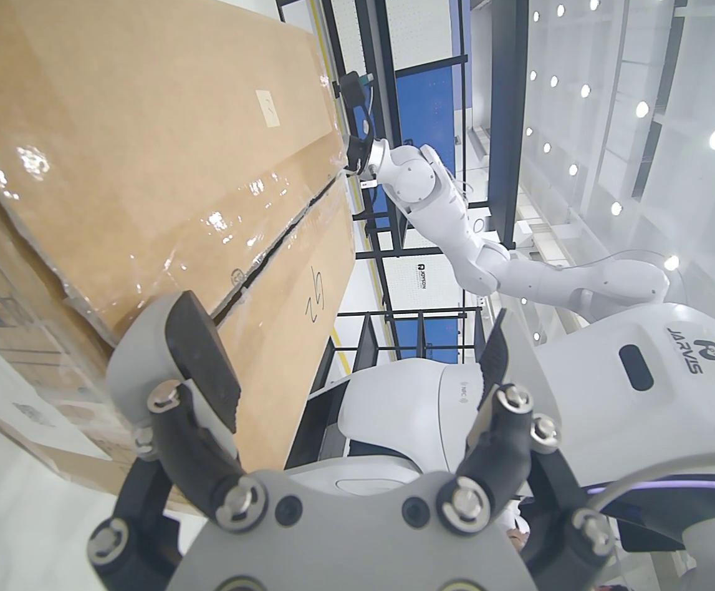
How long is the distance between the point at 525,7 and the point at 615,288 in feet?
1.967

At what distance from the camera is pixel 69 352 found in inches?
3.34

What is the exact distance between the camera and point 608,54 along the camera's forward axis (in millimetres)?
4378

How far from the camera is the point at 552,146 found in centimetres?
542.7

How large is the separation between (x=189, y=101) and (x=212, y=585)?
0.160 m

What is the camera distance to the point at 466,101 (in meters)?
2.419

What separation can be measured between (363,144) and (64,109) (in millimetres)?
487

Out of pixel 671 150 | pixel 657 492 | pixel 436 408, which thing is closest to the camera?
pixel 657 492

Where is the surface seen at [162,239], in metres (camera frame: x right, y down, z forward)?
(-0.072, -0.021, 0.108)

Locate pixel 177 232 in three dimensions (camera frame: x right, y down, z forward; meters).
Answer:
(-0.071, -0.025, 0.116)

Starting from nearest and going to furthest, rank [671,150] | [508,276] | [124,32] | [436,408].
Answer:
[124,32], [436,408], [508,276], [671,150]

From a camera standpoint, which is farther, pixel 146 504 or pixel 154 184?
pixel 154 184

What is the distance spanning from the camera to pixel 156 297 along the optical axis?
0.102 metres

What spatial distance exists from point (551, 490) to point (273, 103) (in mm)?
241

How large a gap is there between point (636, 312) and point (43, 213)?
0.585 metres

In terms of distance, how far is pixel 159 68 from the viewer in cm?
10.8

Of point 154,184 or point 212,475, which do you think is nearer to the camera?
point 212,475

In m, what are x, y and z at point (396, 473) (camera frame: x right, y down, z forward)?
(0.066, 0.299, 0.491)

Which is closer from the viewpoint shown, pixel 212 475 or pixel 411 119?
pixel 212 475

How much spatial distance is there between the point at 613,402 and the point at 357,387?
39.6 centimetres

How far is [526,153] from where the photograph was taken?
585.5 cm

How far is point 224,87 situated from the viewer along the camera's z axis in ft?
0.483

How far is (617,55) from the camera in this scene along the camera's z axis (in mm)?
4282
